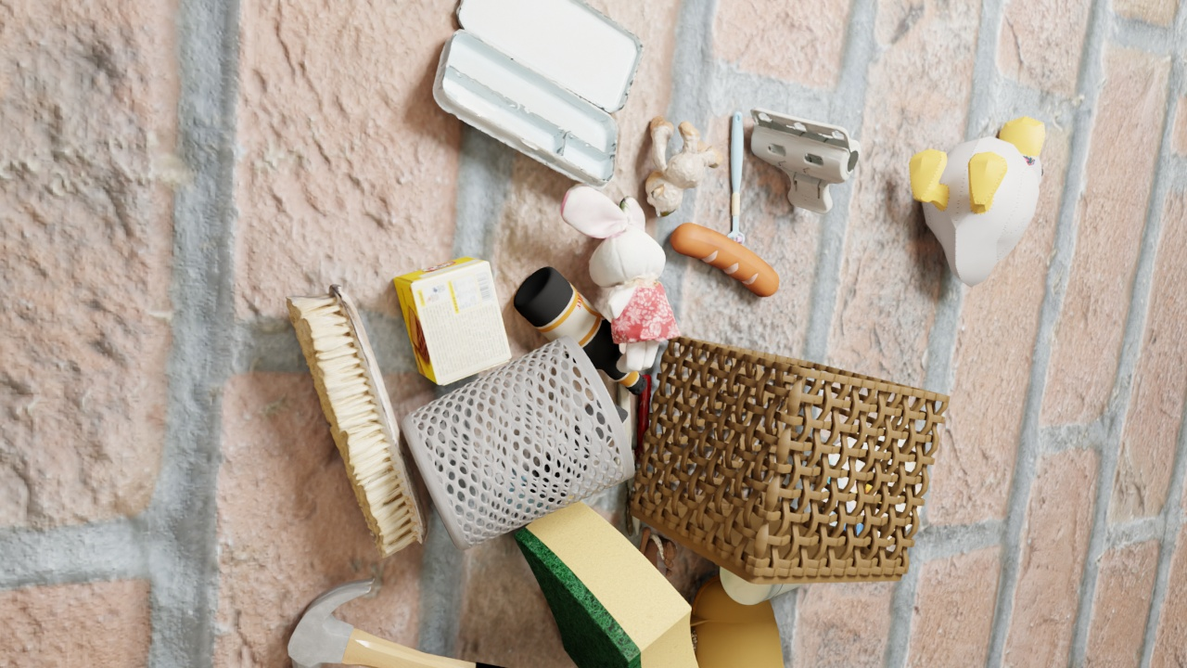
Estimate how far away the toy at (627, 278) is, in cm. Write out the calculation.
Opposite edges: (582, 185), (650, 369)
Real span across the line of sight ≈ 20.4 cm
Span in the image = √((650 − 582)² + (369 − 185)²) = 196 px
Focal length ≈ 850 px
Distance = focal length × real span / span in the image = 850 × 20.4 / 196 = 88.5 cm
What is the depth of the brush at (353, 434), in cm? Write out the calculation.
Opposite edges: (315, 297), (406, 546)
Real span across the line of sight ≈ 25.1 cm
Span in the image = √((406 − 315)² + (546 − 297)²) = 265 px
Distance = focal length × real span / span in the image = 850 × 25.1 / 265 = 80.5 cm
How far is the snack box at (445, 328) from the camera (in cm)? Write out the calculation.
Opposite edges: (439, 265), (471, 376)
Real span across the line of sight ≈ 11.4 cm
Span in the image = √((471 − 439)² + (376 − 265)²) = 116 px
Distance = focal length × real span / span in the image = 850 × 11.4 / 116 = 83.5 cm
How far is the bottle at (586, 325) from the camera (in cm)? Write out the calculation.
Opposite edges: (526, 277), (641, 393)
Real span across the line of sight ≈ 17.7 cm
Span in the image = √((641 − 526)² + (393 − 277)²) = 163 px
Distance = focal length × real span / span in the image = 850 × 17.7 / 163 = 92.3 cm
